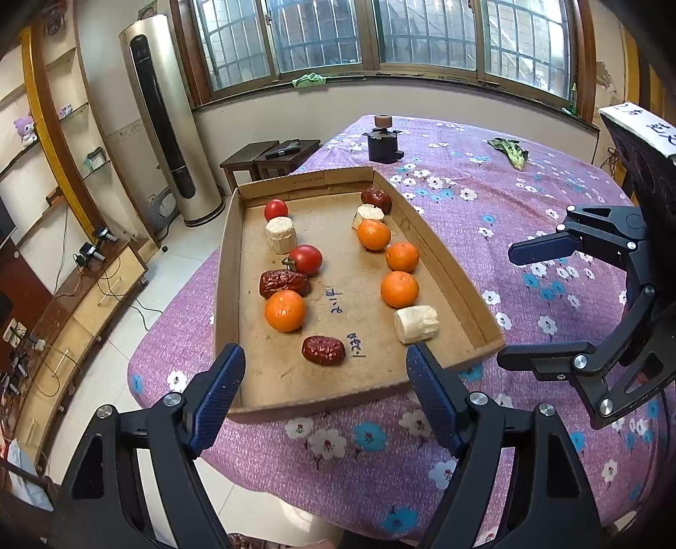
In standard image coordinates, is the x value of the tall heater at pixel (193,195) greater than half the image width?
no

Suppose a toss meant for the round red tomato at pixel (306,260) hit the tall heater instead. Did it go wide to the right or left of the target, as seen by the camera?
left

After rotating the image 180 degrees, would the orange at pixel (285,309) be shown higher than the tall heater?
yes

